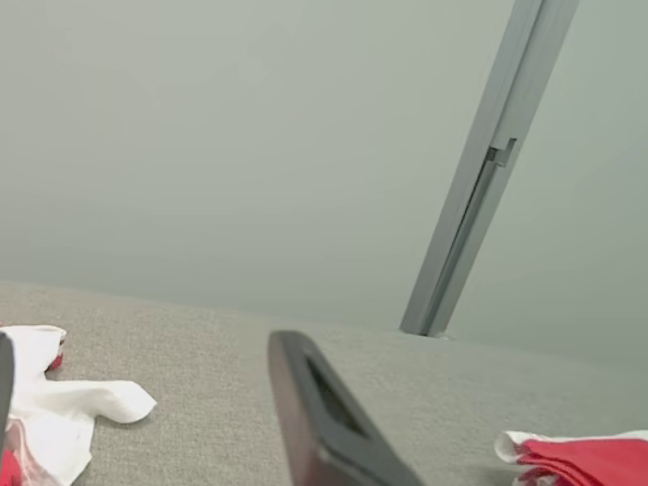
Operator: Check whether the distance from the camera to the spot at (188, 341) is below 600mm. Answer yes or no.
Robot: yes
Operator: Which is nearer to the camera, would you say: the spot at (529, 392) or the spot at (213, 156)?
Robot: spot at (529, 392)
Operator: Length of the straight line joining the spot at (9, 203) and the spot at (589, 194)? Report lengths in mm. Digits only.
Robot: 706
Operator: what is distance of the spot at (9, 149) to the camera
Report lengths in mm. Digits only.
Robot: 691
